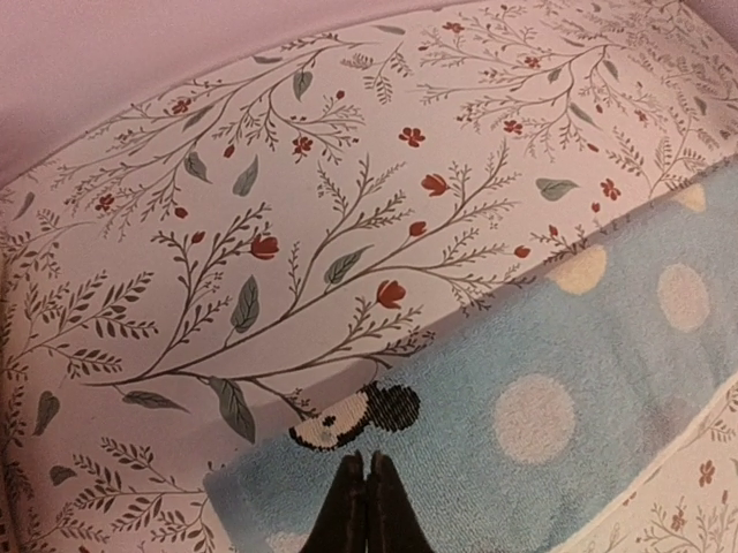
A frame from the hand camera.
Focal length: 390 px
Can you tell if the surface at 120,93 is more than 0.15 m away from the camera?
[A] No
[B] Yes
[B] Yes
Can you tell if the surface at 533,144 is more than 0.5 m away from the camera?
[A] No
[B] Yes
[A] No
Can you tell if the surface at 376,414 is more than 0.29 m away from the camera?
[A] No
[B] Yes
[A] No
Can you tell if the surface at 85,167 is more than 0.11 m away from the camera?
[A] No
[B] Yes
[B] Yes
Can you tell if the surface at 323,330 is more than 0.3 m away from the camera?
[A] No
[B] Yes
[A] No
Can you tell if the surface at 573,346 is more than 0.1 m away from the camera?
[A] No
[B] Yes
[B] Yes
